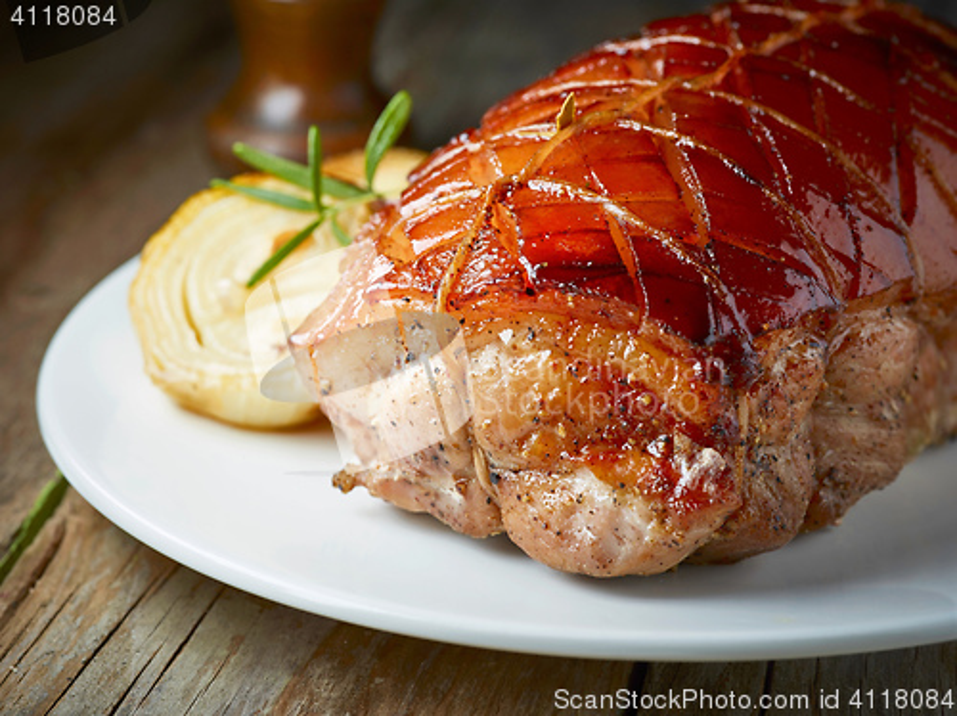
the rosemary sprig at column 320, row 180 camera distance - 417 millimetres
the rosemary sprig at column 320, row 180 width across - 36 millimetres
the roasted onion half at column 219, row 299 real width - 73 millimetres
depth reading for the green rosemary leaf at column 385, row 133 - 423 millimetres
